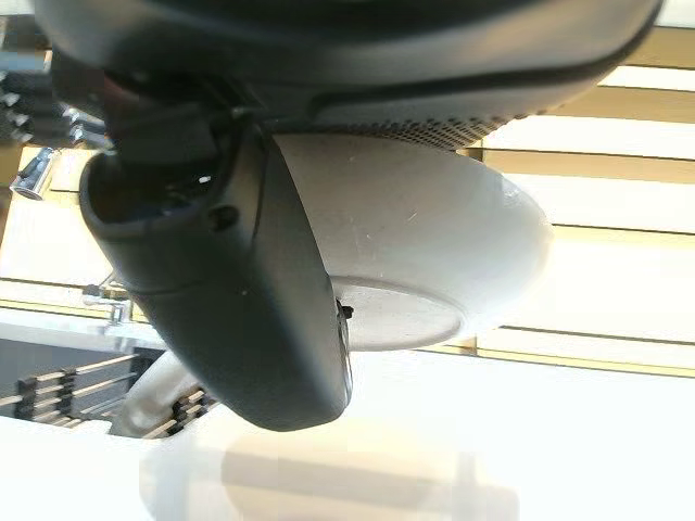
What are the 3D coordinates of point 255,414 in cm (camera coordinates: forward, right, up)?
(8.2, -2.2, -3.6)

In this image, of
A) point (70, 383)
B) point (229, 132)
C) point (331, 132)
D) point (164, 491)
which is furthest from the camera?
point (70, 383)

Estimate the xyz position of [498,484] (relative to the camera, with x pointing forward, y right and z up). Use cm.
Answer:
(17.8, 8.4, -11.6)

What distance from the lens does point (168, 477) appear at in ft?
0.57

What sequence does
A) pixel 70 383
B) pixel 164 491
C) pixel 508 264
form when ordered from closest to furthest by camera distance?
pixel 508 264
pixel 164 491
pixel 70 383

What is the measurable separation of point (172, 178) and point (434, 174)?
0.190ft

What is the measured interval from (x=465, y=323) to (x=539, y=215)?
0.05m

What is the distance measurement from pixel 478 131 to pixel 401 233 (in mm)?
30

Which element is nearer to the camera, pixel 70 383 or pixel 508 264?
pixel 508 264

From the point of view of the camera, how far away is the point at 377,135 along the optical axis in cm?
7.1

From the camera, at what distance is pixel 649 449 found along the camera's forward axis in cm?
19.3

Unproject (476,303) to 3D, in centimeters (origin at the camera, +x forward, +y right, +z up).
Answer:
(11.3, 4.5, -1.1)

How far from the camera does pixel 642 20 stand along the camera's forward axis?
46 millimetres

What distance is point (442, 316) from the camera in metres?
0.13

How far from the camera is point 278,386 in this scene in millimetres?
75

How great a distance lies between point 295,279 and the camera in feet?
0.21

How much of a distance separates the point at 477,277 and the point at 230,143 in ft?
0.27

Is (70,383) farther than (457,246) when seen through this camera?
Yes

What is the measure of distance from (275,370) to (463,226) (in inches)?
2.37

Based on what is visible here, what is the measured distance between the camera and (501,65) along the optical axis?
4.7cm

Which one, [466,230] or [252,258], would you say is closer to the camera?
[252,258]

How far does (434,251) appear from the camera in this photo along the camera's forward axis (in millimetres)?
91
